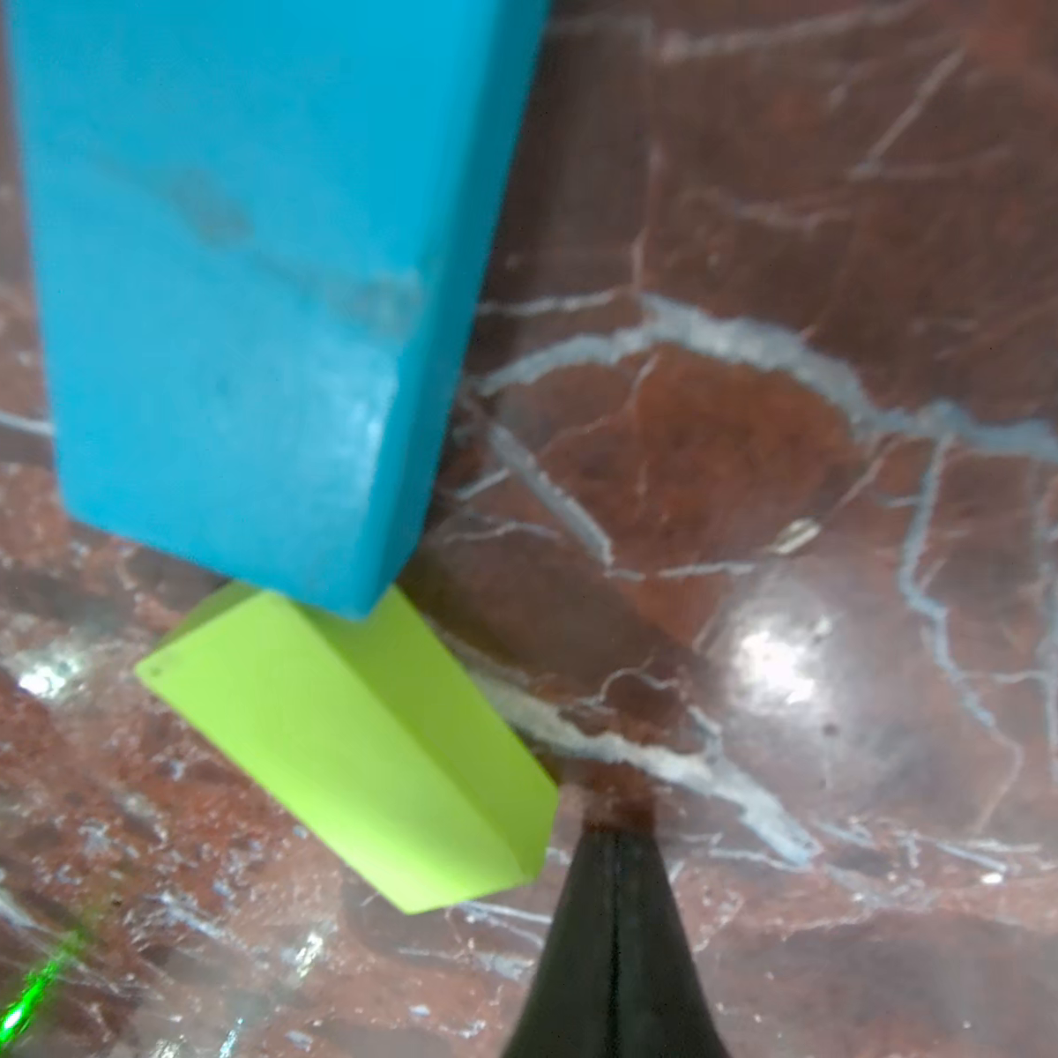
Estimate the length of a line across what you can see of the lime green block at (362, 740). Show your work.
True span ≈ 2.8 cm
Edges: (296, 816), (446, 647)
Apparent span = √((446 - 296)² + (816 - 647)²) = 226 px
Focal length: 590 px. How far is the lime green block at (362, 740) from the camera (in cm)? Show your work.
Depth = focal length · true span / apparent span = 590 · 2.8 / 226 = 7.3 cm
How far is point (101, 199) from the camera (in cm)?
4.1
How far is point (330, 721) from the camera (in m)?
0.068
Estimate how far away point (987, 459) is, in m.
0.061
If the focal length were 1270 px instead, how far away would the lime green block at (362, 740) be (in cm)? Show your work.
Depth = focal length · true span / apparent span = 1270 · 2.8 / 226 = 15.7 cm
